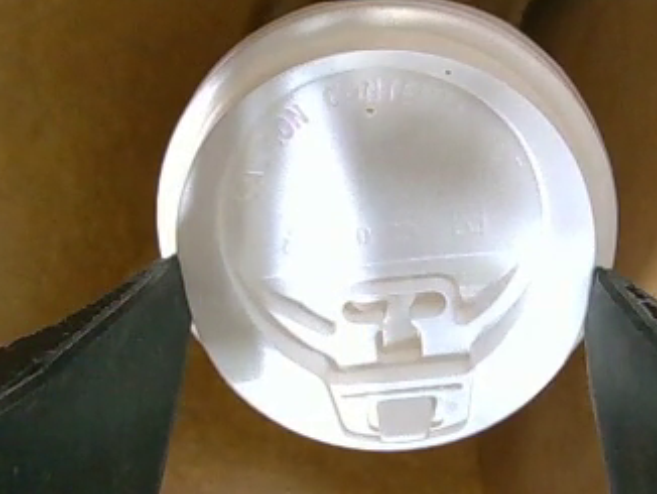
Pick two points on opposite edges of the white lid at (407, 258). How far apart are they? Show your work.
Real size: about 8.4 cm
Opposite edges: (306, 8), (477, 430)
Apparent size = sqrt((477 - 306)^2 + (430 - 8)^2) = 455 px
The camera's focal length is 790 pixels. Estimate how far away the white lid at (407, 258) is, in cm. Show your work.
Depth = focal length * real size / apparent size = 790 * 8.4 / 455 = 14.6 cm
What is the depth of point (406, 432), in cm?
15.0
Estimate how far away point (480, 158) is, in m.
0.14
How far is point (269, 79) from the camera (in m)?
0.13
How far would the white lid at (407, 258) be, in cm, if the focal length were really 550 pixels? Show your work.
Depth = focal length * real size / apparent size = 550 * 8.4 / 455 = 10.2 cm
